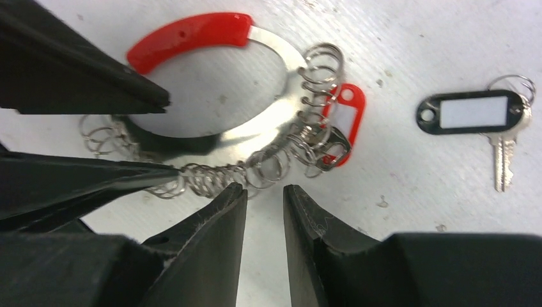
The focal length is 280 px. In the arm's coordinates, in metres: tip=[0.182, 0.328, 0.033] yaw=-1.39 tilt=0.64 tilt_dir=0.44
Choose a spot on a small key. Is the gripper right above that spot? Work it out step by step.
Small key: at (503, 139)
Spot straight below the gripper: (272, 171)
Gap right in the image ~ 0.125 m
Gap up in the image ~ 0.026 m
Image right, in the arm's axes = (cos(yaw), sin(yaw)) = (cos(-1.39), sin(-1.39)) = (0.180, -0.984)
Image up, in the arm's axes = (-sin(yaw), cos(yaw)) = (0.984, 0.180)
Move = gap right * image right + gap up * image up = 0.125 * (0.180, -0.984) + 0.026 * (0.984, 0.180) = (0.048, -0.118) m
New position = tip + move = (0.182, 0.328) + (0.048, -0.118) = (0.230, 0.210) m
Length of the move = sqrt(0.048**2 + (-0.118)**2) = 0.127 m
Lined up (within 0.02 m)? 0.127 >= 0.02, so no
